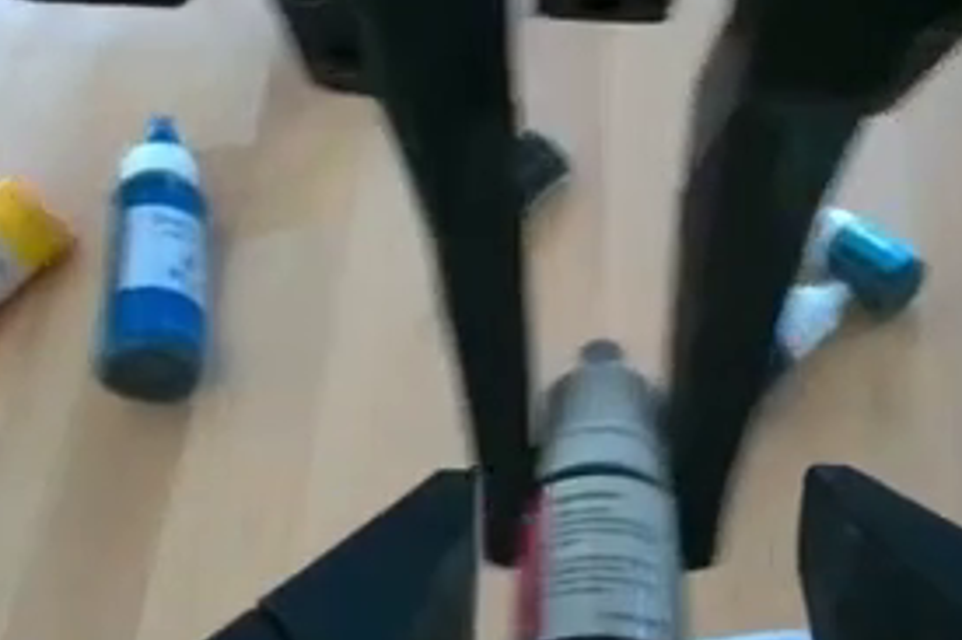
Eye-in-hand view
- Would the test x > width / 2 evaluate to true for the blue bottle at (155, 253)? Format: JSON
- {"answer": "no"}
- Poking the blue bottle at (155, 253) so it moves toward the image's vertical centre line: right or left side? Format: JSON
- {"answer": "left"}
